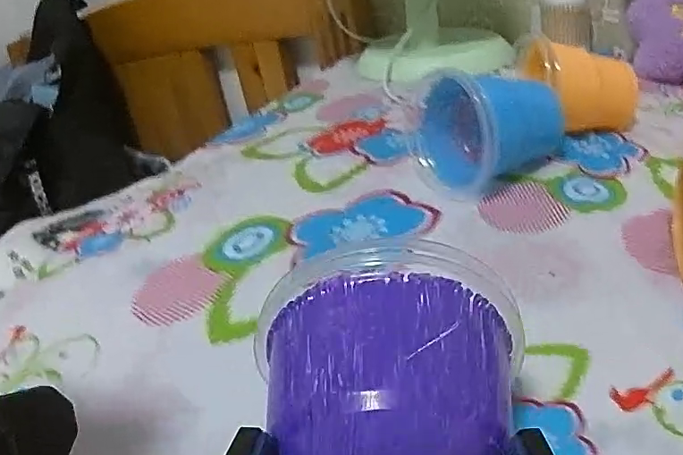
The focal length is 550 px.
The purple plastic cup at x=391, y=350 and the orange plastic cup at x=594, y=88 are 30.6 centimetres apart.
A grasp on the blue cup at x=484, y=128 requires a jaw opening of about 9.0 centimetres.
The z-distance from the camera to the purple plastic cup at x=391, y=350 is 11.4 centimetres.
